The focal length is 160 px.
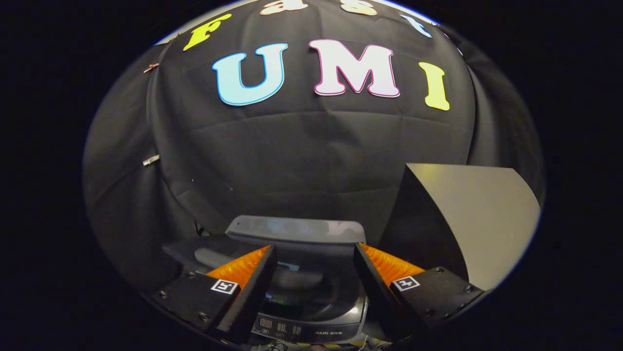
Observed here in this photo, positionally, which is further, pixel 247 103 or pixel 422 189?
pixel 247 103

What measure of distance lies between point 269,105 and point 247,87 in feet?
0.419

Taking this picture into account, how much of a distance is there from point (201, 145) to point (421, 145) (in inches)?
38.80

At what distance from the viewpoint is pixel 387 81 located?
45.2 centimetres

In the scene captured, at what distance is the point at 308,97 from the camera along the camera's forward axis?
0.495 meters

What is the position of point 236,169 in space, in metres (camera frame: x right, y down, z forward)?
(-0.343, -0.065, 0.631)

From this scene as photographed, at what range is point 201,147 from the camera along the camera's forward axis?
1.846 ft

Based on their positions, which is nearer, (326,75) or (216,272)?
(216,272)

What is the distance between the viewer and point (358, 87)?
0.473 metres

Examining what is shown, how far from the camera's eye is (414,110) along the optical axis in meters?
0.508

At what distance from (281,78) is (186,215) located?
38.66 inches

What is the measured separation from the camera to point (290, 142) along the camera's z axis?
58.4 centimetres

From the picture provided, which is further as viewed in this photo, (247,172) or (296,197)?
(296,197)

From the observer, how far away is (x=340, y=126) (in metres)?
0.557

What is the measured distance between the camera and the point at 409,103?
1.622 ft

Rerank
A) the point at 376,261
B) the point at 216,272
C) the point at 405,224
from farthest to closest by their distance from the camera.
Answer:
the point at 405,224 > the point at 376,261 > the point at 216,272

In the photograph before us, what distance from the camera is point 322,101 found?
50.4 cm

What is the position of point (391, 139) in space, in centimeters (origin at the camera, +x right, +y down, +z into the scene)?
(31.1, -20.3, 58.1)

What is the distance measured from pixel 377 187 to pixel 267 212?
1.808 ft

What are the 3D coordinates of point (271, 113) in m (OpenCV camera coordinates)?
(-0.163, -0.291, 0.520)

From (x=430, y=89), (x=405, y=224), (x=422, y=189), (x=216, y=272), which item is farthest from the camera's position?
(x=430, y=89)

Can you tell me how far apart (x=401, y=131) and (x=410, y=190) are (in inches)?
19.80

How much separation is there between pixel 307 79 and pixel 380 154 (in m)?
0.444
